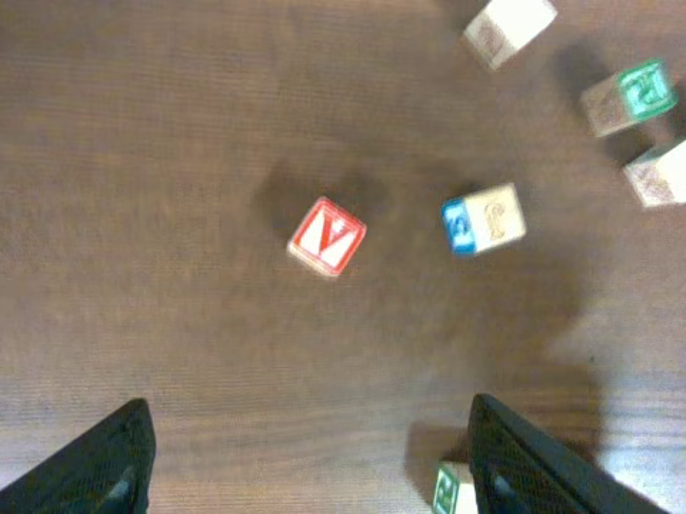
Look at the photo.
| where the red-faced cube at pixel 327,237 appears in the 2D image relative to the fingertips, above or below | above |
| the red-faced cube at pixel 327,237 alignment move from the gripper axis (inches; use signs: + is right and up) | 0.3, -0.9 |
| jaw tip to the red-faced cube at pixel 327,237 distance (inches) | 6.0 |
